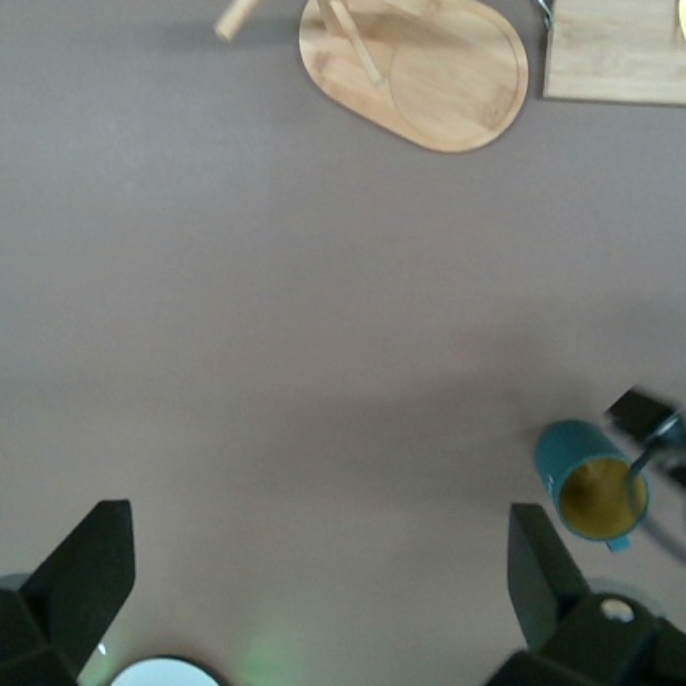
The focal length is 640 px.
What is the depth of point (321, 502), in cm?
66.4
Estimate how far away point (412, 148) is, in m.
0.608
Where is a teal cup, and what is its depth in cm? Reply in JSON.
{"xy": [602, 514], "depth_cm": 57.5}
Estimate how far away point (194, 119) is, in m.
0.612
